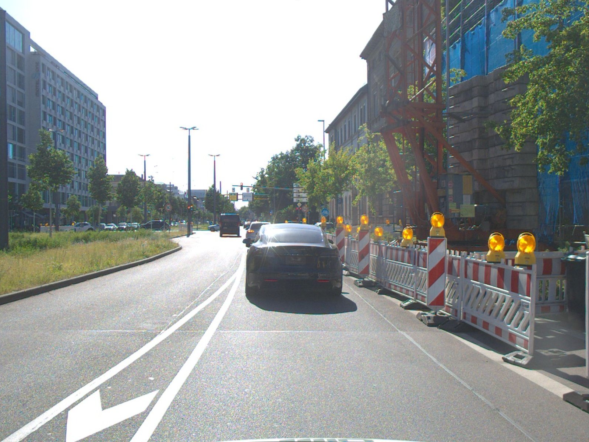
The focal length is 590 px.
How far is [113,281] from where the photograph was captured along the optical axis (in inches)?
566

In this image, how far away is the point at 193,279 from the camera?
15153 mm

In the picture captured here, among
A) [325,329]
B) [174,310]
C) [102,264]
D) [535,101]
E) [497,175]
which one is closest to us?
[325,329]

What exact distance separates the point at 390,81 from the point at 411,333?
27.7 feet

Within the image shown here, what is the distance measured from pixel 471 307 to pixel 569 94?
4612 mm

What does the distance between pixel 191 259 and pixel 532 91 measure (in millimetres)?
13640

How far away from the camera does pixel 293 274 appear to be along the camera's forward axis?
1084 centimetres

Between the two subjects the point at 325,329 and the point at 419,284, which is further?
the point at 419,284

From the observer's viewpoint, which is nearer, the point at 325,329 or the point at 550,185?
the point at 325,329

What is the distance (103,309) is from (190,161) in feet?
210

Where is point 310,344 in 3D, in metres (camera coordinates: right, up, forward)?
(0.20, -1.49, 7.48)

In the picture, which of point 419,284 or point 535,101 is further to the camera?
point 535,101

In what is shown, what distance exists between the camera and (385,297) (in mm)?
12268

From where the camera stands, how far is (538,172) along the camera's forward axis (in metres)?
14.8

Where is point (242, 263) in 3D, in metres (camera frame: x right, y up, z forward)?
(-1.83, -1.45, 21.06)

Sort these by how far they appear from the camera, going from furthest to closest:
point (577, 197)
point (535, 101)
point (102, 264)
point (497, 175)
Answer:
point (577, 197) → point (102, 264) → point (497, 175) → point (535, 101)

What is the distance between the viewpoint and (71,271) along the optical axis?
15.0 m

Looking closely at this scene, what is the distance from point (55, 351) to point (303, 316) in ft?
13.1

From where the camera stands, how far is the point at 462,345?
7.66 meters

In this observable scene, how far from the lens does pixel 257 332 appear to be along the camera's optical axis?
27.2 feet

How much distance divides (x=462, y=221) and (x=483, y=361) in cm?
1021

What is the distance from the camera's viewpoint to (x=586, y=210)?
1542cm

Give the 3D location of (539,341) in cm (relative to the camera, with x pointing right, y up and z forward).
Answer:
(327, -153, 792)
